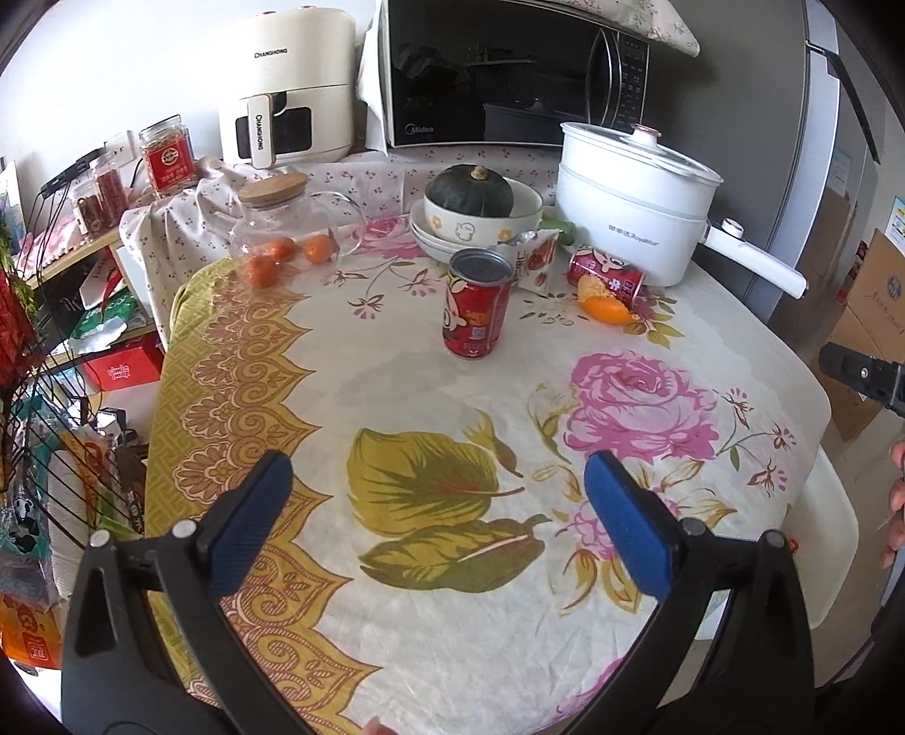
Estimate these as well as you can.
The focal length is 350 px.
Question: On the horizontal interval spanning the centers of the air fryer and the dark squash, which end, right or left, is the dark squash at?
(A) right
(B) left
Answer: A

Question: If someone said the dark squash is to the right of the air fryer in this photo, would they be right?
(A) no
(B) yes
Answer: B

